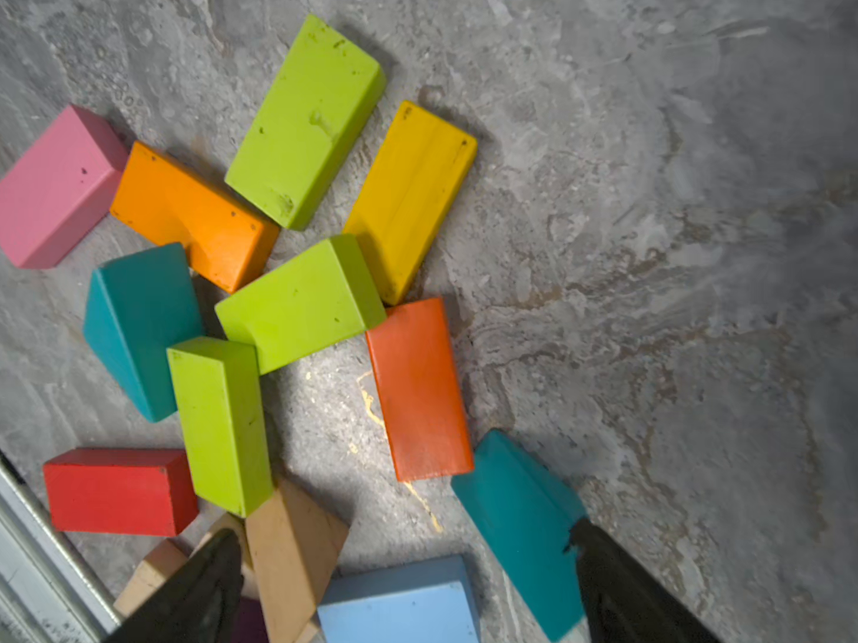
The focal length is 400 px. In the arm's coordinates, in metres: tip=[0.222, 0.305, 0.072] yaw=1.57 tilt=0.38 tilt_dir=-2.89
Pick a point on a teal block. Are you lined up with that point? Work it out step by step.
Teal block: at (524, 531)
Spot straight below the gripper: (426, 465)
Offset right in the picture ≈ 0.033 m
Offset up in the picture ≈ -0.016 m
Picture right, in the arm's axes = (cos(yaw), sin(yaw)) = (cos(1.57), sin(1.57)) = (0.001, 1.000)
Picture up, in the arm's axes = (-sin(yaw), cos(yaw)) = (-1.000, 0.001)
Move = offset right × picture right + offset up × picture up = 0.033 × (0.001, 1.000) + (-0.016) × (-1.000, 0.001) = (0.016, 0.033) m
Target = tip + move = (0.222, 0.305) + (0.016, 0.033) = (0.238, 0.338) m
Length of the move = √(0.016² + 0.033²) = 0.037 m
Lined up (within 0.02 m)? 0.037 ≥ 0.02, so no
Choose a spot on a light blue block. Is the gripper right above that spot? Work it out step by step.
Light blue block: at (398, 612)
Spot straight below the gripper: (426, 465)
Offset right in the picture ≈ -0.011 m
Offset up in the picture ≈ -0.057 m
Picture right, in the arm's axes = (cos(yaw), sin(yaw)) = (cos(1.57), sin(1.57)) = (0.001, 1.000)
Picture up, in the arm's axes = (-sin(yaw), cos(yaw)) = (-1.000, 0.001)
Move = offset right × picture right + offset up × picture up = -0.011 × (0.001, 1.000) + (-0.057) × (-1.000, 0.001) = (0.057, -0.011) m
Target = tip + move = (0.222, 0.305) + (0.057, -0.011) = (0.279, 0.294) m
Length of the move = √(0.057² + (-0.011)²) = 0.058 m
Lined up (within 0.02 m)? 0.058 ≥ 0.02, so no
